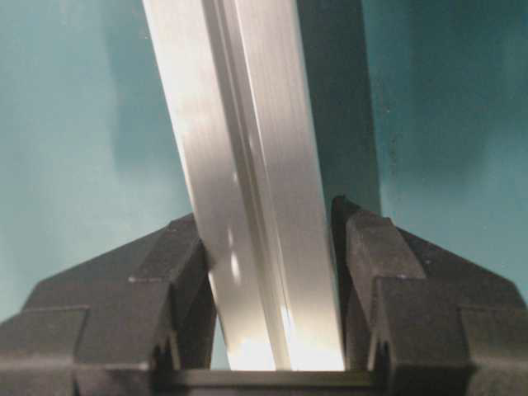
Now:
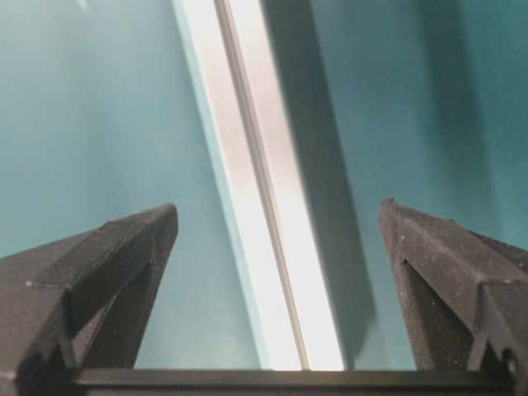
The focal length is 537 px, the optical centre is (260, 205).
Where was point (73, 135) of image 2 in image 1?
out of view
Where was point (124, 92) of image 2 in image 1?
out of view
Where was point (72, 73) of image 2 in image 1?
out of view
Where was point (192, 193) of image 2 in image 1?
[108, 81]
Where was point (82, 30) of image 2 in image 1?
out of view
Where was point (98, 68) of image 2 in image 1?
out of view
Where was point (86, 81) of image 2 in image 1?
out of view
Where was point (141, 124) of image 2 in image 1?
out of view
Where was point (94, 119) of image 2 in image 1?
out of view
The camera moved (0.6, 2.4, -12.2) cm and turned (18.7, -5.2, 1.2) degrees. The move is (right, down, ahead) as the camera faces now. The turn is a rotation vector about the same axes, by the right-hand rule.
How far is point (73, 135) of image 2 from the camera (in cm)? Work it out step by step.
Match in image 1: out of view, so can't triangulate
Depth by eye ≈ 29.4 cm
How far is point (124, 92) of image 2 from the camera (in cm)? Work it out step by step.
Match in image 1: out of view, so can't triangulate
Depth by eye ≈ 28.7 cm
